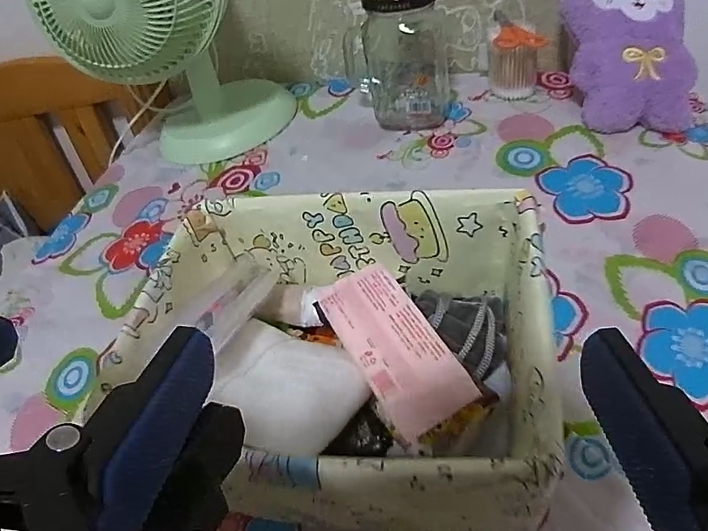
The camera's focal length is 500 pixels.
After exchanging the positions of the pink packet at <401, 357> and the purple plush rabbit, would the camera see the purple plush rabbit as the nearer of the two?
A. yes B. no
A. yes
Would you advise leaving a smaller empty area for the purple plush rabbit than for the pink packet at <401, 357> on a desk?
A. yes B. no
B. no
In image coordinates where y increases downward, which object has the smaller y value: the purple plush rabbit or the pink packet at <401, 357>?
A. the purple plush rabbit B. the pink packet
A. the purple plush rabbit
Which way would a fan aimed from the purple plush rabbit at the pink packet at <401, 357> push the air, right or left as seen by the camera?
A. right B. left
B. left
Explaining to a person looking back at the camera: is the purple plush rabbit on their left or right relative to the pink packet at <401, 357>?
A. right B. left
B. left
